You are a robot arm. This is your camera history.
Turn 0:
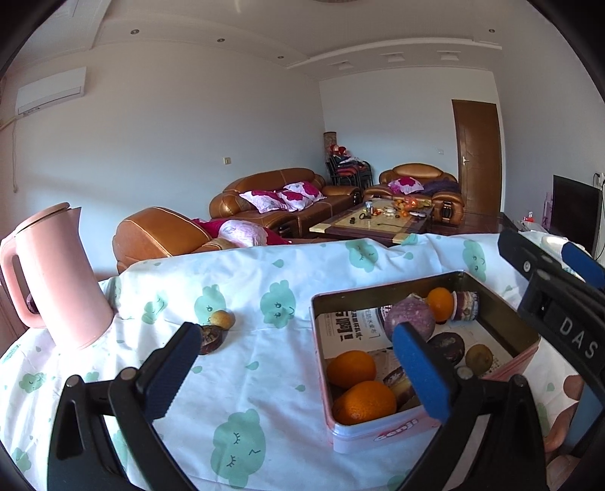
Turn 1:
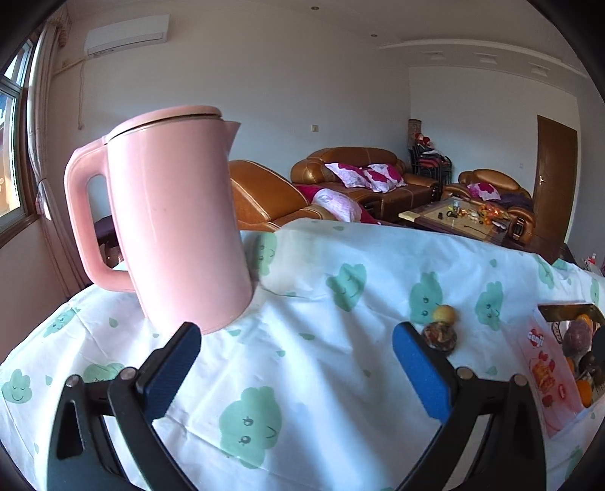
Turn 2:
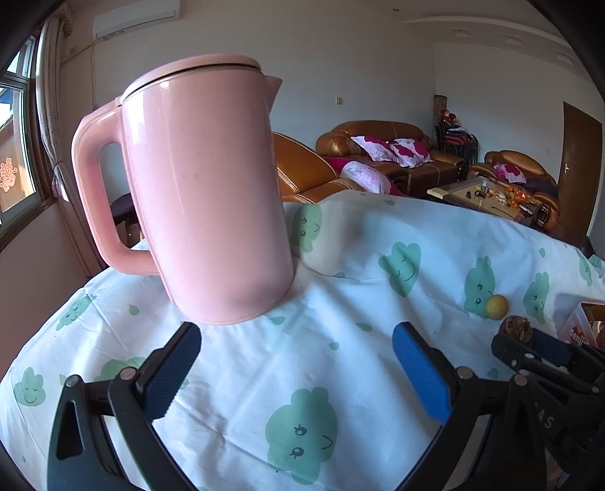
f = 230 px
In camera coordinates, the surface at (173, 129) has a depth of 0.115 metres.
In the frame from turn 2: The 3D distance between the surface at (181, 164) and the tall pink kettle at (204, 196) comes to 0.028 metres.
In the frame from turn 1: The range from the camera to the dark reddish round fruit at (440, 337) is 0.171 metres.
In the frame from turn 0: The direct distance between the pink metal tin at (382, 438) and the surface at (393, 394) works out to 0.033 metres.
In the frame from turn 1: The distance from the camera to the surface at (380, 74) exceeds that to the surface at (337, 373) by 2.562 metres.
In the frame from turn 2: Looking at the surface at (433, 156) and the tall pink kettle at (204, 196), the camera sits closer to the tall pink kettle at (204, 196).
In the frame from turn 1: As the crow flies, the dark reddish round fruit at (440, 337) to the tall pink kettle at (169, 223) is 0.256 metres.
